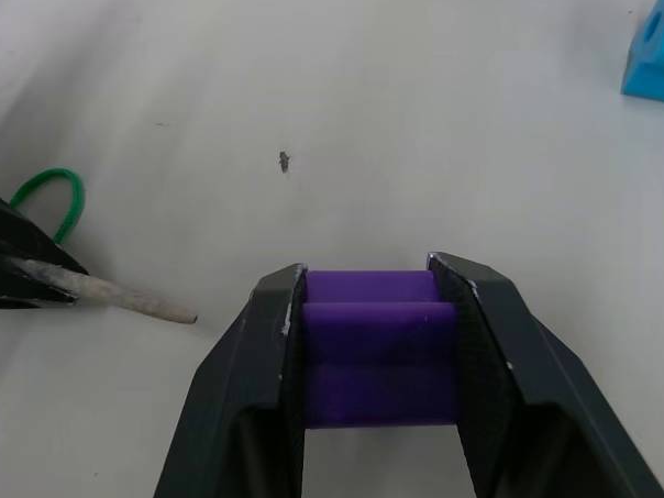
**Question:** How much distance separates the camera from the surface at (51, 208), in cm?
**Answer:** 14.1 cm.

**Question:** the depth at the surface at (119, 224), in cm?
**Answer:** 13.6 cm.

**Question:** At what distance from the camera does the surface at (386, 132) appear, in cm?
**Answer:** 13.7 cm.

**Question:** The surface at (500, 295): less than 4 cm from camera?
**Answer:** No.

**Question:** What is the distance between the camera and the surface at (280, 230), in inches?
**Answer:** 5.1 in.

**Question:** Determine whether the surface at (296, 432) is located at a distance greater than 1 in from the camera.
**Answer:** Yes.

